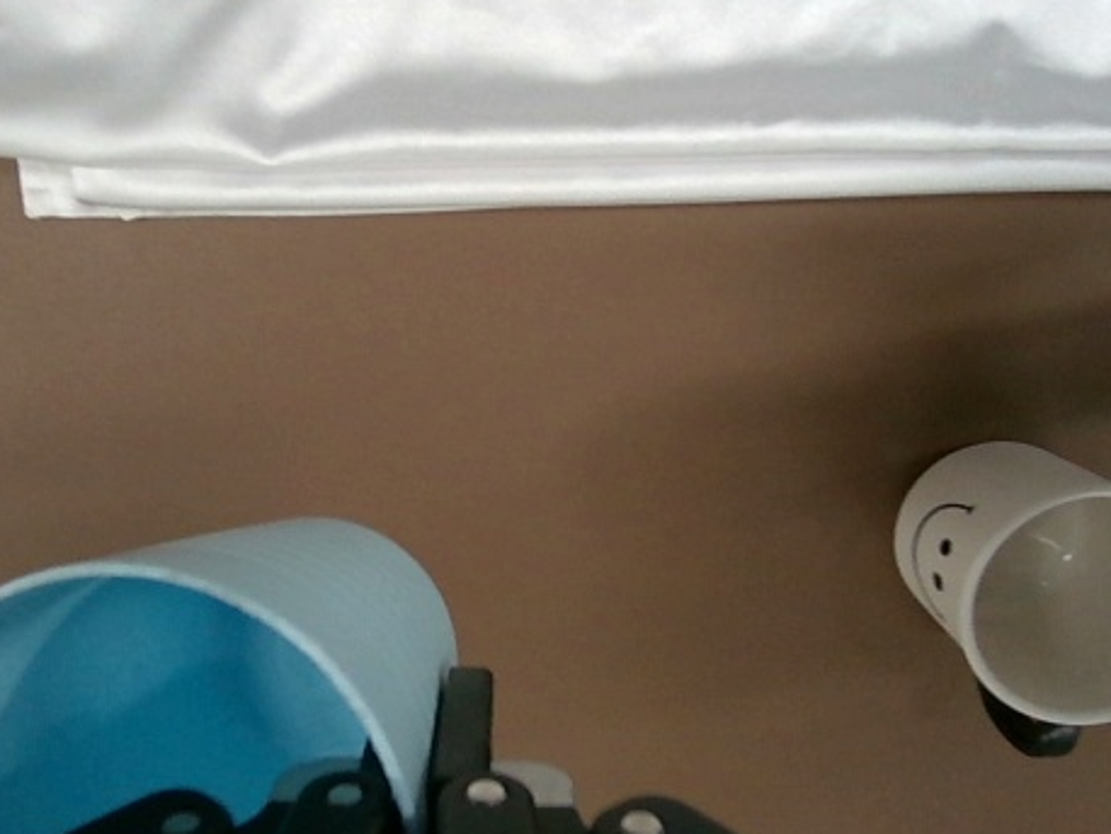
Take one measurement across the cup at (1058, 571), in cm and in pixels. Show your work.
Real size ≈ 9.1 cm
Edge pixels: (1007, 703), (1097, 475)
Size in pixels = √((1097 − 1007)² + (703 − 475)²) = 245 px
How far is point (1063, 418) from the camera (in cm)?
41.4
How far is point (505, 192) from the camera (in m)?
0.40
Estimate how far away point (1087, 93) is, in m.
0.38
